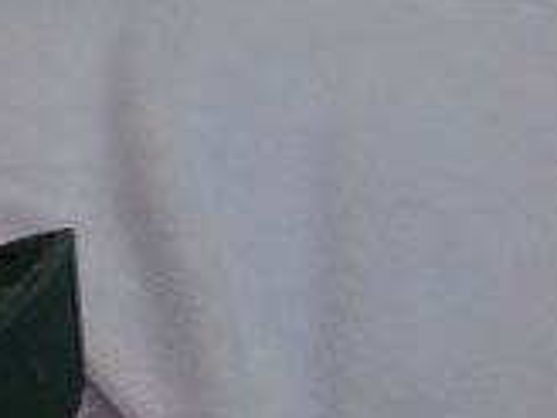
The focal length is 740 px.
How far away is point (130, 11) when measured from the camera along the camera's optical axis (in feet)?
0.972

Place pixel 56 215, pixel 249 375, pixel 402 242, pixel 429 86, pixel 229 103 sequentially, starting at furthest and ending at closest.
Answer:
pixel 429 86 → pixel 229 103 → pixel 402 242 → pixel 56 215 → pixel 249 375

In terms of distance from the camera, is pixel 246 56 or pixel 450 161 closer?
pixel 450 161

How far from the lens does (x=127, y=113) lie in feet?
0.793

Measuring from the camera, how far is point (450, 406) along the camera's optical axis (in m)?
0.182

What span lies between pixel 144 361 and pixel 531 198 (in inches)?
6.46

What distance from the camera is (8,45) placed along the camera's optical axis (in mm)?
253

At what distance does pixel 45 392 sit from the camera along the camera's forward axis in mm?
85

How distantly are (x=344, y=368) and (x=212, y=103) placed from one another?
4.60 inches

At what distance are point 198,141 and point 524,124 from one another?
0.150m

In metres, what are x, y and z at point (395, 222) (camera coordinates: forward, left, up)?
(0.235, -0.037, -0.005)

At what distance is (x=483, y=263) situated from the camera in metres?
0.232

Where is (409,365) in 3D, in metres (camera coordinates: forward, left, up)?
(0.189, -0.034, -0.040)

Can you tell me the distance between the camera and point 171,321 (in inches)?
7.05

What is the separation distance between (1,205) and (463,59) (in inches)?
9.23

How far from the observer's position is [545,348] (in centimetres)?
20.8

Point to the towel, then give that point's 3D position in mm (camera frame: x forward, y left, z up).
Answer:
(365, 175), at (252, -29, 11)
